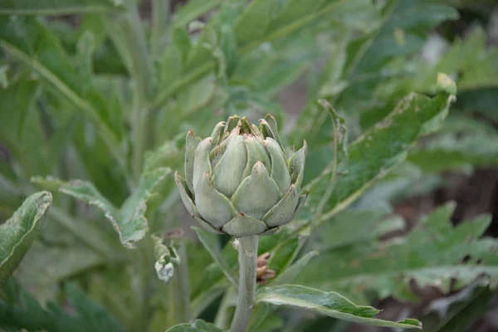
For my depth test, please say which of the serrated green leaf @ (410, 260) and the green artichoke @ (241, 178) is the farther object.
The farther one is the serrated green leaf.
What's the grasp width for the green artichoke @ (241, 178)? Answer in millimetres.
Around 86 millimetres, I'd say.
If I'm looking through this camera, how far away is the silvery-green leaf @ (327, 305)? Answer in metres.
Its depth is about 0.614 metres.
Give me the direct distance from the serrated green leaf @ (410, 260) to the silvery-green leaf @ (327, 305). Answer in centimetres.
My estimate is 27.1 centimetres.
